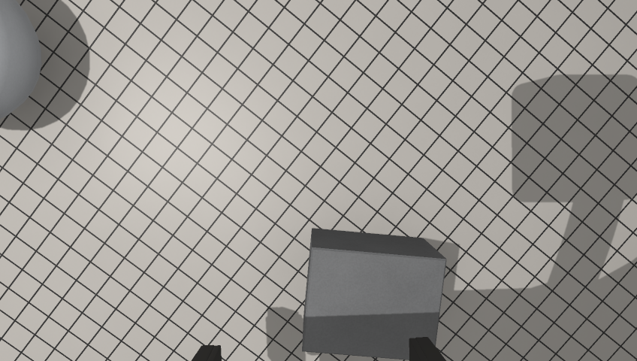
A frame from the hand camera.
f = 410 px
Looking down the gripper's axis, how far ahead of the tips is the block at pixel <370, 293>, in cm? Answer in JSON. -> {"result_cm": 1.5}
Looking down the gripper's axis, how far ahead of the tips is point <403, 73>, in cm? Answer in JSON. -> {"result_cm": 5.1}
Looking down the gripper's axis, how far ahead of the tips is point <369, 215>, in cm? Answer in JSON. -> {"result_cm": 5.3}
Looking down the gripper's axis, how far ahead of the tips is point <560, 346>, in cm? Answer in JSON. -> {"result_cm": 5.4}
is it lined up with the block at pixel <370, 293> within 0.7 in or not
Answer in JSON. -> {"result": false}
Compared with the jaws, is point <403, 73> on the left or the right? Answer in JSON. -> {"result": "right"}
